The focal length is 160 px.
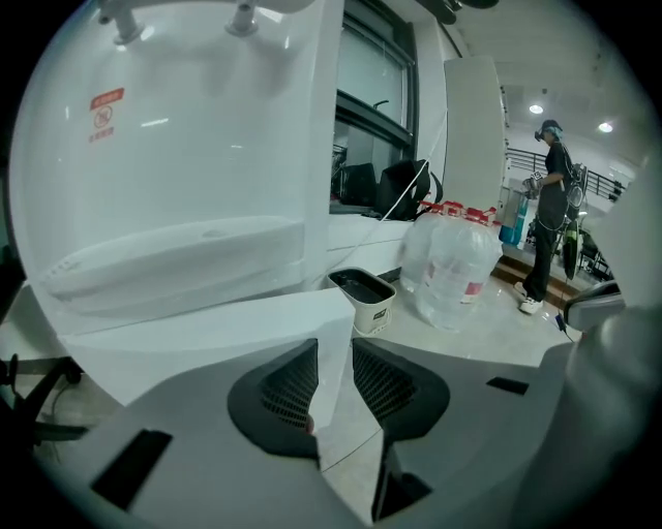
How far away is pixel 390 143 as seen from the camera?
3.244 ft

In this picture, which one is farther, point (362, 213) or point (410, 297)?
point (362, 213)

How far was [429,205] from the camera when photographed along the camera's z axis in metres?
0.750

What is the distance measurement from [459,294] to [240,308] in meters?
0.683

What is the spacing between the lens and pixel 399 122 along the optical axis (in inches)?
35.16

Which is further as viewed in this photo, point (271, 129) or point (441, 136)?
point (441, 136)

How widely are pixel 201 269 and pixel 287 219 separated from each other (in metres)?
0.075

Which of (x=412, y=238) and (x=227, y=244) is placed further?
(x=412, y=238)

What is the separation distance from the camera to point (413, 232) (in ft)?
2.537

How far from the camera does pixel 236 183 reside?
105 mm

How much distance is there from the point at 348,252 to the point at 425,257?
385mm

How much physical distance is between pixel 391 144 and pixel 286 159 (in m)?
1.336

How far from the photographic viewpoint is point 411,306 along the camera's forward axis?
70.4cm

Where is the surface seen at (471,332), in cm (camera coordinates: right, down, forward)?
(62.6, 31.3, 53.7)

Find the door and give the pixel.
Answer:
[207,332]

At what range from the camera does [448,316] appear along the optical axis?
1.783 ft

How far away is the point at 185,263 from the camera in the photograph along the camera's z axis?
7.6cm

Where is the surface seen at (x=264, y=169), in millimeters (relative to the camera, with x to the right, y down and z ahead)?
(-56, -77, 113)
